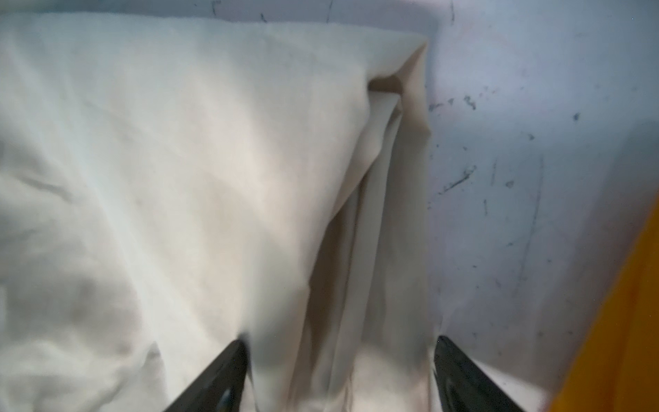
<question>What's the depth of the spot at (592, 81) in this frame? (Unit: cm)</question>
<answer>7.7</answer>
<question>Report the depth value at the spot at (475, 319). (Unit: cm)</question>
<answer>9.3</answer>
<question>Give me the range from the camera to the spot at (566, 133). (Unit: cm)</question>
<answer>8.0</answer>
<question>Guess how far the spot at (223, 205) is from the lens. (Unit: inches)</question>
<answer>3.2</answer>
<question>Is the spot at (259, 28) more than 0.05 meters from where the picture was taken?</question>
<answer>Yes</answer>
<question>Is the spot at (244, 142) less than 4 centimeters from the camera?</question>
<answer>No</answer>
